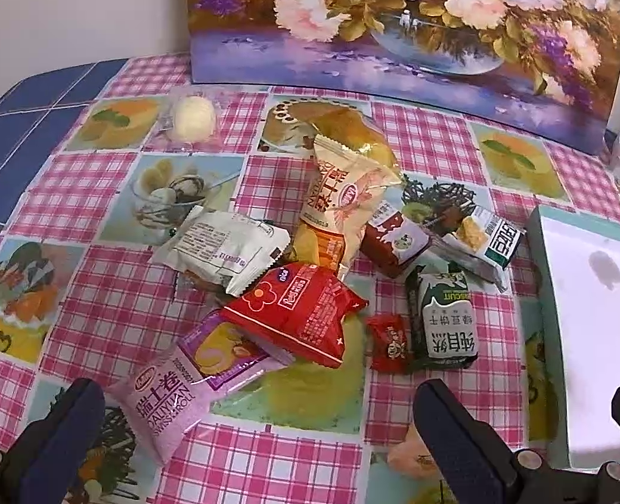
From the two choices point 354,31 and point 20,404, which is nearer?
point 20,404

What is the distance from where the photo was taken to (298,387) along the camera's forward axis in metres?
0.227

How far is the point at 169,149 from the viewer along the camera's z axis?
0.358 meters

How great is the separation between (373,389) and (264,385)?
0.073m

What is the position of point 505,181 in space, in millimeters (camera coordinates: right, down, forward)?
(216, -79, 355)

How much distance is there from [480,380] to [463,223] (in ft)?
0.408

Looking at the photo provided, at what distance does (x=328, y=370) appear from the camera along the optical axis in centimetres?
23.4

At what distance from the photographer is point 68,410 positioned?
0.069 m

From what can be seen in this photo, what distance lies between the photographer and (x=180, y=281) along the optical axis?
0.267 meters

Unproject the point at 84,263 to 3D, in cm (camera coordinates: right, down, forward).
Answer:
(-19.3, 0.7, 27.3)

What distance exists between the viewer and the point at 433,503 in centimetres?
18.3

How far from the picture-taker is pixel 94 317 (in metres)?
0.244

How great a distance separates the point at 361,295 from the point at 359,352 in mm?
45

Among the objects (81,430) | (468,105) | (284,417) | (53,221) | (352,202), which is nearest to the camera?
(81,430)

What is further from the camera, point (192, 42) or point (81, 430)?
point (192, 42)

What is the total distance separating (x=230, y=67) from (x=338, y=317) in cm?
36.6

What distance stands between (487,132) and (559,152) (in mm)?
120

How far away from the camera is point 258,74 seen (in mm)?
426

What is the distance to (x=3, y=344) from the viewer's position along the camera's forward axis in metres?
0.221

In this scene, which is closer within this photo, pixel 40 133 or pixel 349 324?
pixel 349 324

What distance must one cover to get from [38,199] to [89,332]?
193 millimetres

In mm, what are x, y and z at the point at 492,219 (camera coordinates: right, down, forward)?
(158, -30, 287)

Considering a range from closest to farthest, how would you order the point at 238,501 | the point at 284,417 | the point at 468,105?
1. the point at 238,501
2. the point at 284,417
3. the point at 468,105
